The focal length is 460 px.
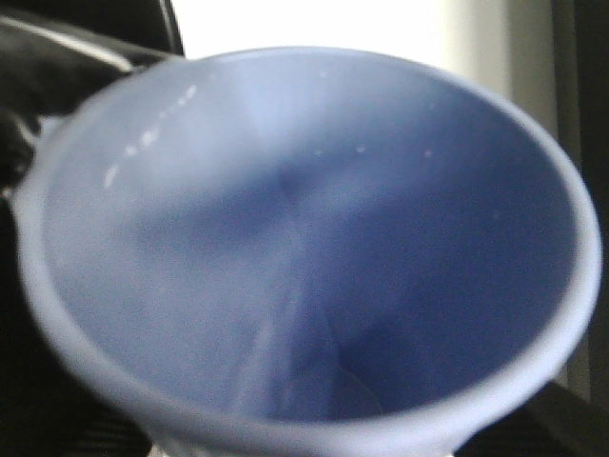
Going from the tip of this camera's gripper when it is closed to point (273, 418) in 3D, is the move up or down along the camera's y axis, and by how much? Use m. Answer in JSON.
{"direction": "down", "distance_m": 0.029}

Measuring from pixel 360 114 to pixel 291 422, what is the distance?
3.51 inches

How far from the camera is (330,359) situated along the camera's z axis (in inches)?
5.94

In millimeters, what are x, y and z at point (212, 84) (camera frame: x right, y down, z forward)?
(-21, -29, 102)

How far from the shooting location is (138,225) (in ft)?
0.32

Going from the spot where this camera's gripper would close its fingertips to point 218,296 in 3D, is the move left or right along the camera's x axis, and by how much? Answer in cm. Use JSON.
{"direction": "left", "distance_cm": 2.4}

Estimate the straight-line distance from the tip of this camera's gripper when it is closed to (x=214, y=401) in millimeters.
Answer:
27

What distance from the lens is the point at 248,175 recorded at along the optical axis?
117 millimetres

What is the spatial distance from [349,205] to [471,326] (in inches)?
1.72

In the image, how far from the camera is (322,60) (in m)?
0.10

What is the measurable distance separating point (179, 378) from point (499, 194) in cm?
6.7

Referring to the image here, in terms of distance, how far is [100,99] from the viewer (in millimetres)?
89

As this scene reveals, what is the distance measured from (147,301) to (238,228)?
33 mm

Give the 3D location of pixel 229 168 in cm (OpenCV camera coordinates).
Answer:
(-1.9, -1.2, 11.4)

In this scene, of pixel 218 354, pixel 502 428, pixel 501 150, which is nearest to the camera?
pixel 502 428

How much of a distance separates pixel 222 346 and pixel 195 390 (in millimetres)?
39

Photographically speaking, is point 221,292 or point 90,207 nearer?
point 90,207

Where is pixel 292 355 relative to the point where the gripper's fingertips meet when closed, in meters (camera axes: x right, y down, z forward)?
(-0.006, 0.011, 0.030)

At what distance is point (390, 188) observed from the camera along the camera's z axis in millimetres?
112

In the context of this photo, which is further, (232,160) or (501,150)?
(232,160)

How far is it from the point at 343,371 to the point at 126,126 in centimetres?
10.1

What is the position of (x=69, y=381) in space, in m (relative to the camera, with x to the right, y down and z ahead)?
(-0.036, 0.025, 0.072)

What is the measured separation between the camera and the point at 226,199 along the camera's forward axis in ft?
0.38

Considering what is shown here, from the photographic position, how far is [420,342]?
0.10 meters

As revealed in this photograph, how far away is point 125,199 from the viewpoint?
0.304ft

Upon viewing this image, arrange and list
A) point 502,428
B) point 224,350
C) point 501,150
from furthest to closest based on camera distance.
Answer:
point 224,350 → point 501,150 → point 502,428
